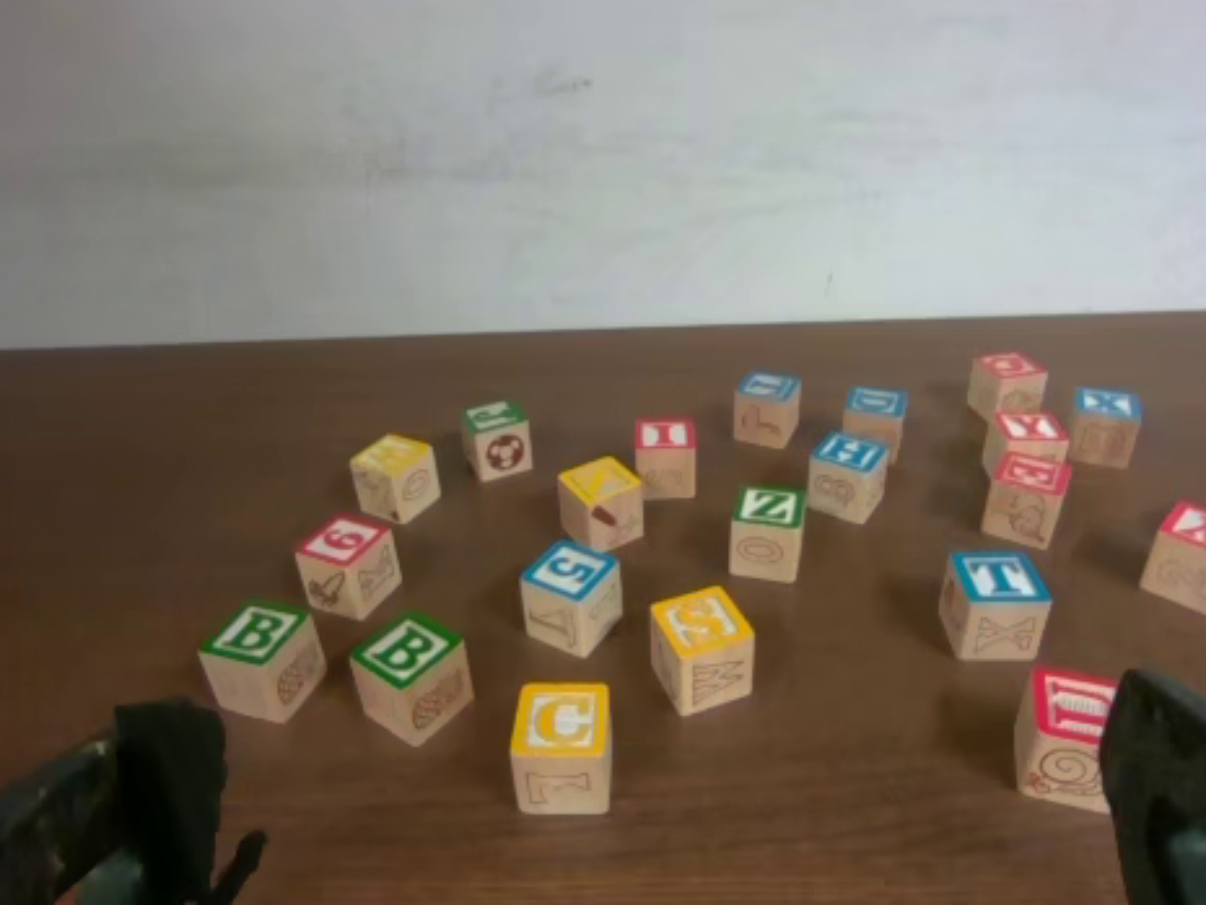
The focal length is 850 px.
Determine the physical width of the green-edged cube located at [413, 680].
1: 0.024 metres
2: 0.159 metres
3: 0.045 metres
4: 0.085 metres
3
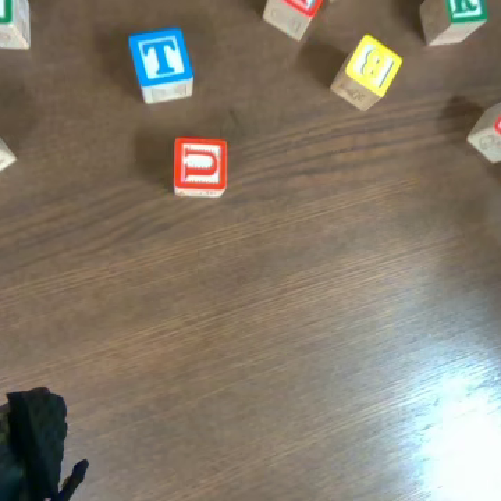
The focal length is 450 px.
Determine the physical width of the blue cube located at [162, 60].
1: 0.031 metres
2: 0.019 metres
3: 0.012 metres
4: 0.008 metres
1
